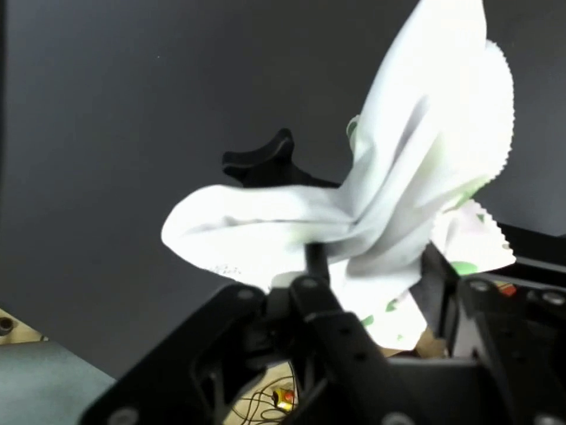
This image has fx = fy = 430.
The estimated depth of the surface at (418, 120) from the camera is 14 cm.
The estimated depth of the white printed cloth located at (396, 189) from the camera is 15 cm.
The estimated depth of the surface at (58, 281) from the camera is 50 cm.
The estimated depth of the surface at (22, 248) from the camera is 46 cm.
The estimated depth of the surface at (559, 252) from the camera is 23 cm.
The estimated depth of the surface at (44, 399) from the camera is 138 cm.
